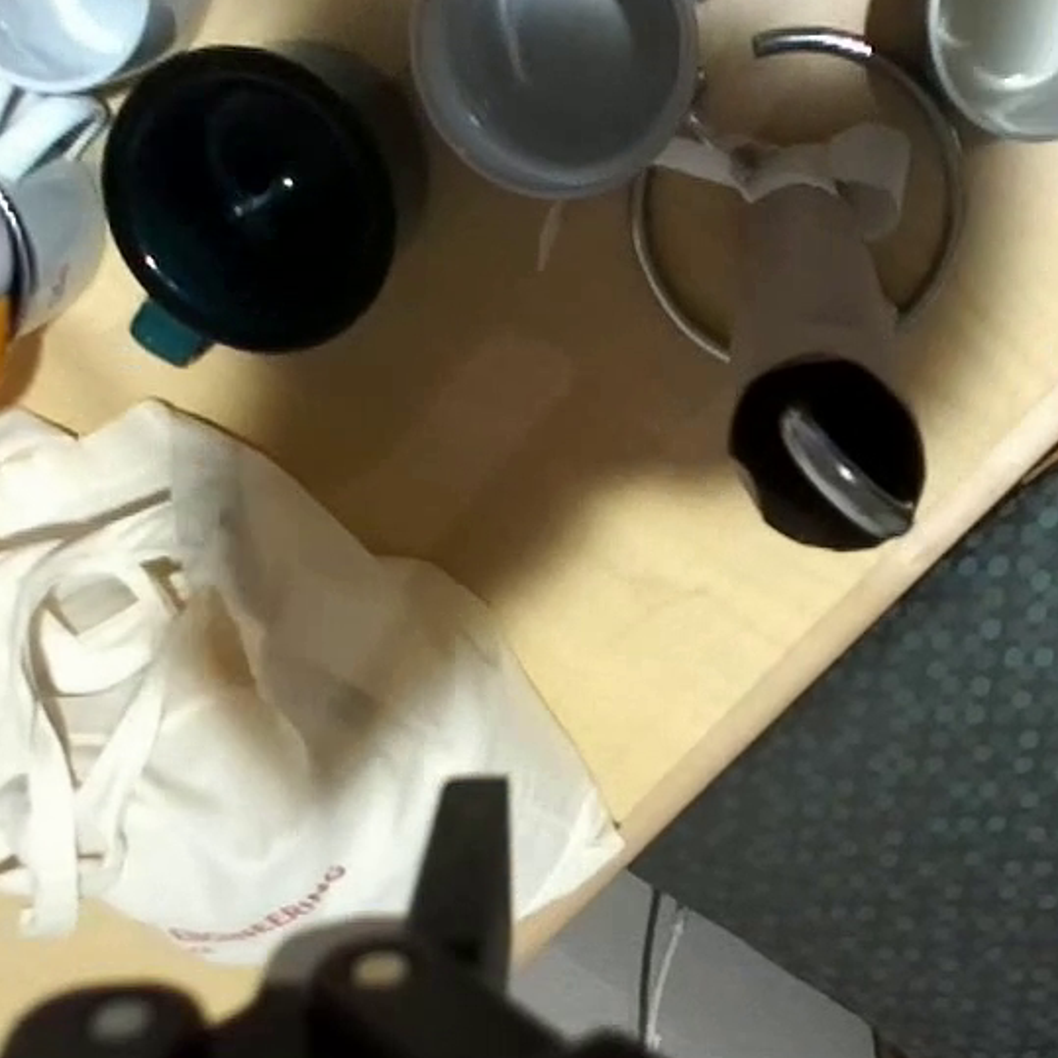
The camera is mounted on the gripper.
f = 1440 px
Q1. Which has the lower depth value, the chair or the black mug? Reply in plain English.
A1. It's the black mug.

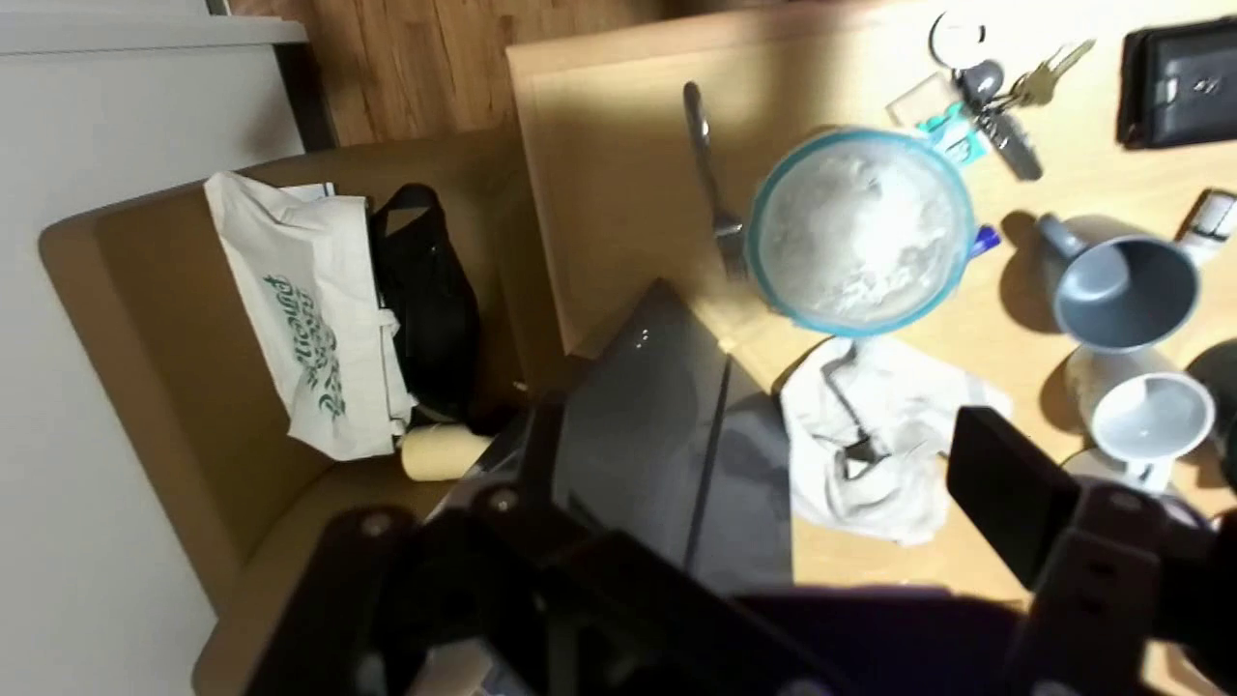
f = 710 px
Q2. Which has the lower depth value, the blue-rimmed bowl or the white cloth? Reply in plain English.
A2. It's the blue-rimmed bowl.

